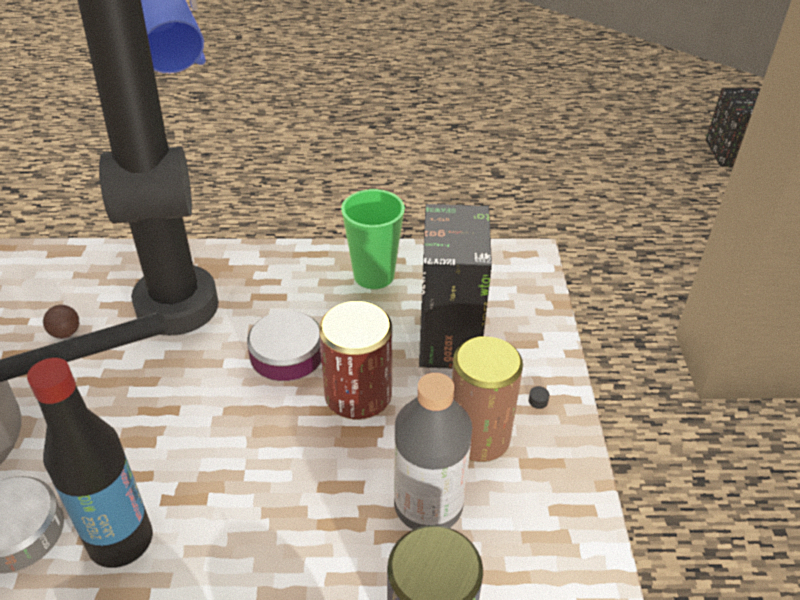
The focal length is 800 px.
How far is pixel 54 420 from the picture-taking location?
60.3 centimetres

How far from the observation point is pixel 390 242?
37.43 inches

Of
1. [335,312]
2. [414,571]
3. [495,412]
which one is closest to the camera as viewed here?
[414,571]

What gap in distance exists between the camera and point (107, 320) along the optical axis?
0.958m

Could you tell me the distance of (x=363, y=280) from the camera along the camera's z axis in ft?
3.264

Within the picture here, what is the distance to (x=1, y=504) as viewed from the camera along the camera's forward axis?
0.732 metres

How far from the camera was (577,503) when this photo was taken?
779 mm

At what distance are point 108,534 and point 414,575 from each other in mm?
275

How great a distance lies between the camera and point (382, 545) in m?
0.744

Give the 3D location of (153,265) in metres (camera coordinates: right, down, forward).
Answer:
(-0.274, -0.038, 0.889)

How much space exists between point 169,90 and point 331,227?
3.624ft

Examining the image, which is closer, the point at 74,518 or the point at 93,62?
the point at 74,518

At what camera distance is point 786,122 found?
156.6 centimetres

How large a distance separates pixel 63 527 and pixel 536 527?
447 millimetres

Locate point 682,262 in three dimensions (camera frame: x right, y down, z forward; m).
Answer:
(0.849, -0.113, 2.402)

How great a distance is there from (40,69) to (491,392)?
3125 millimetres
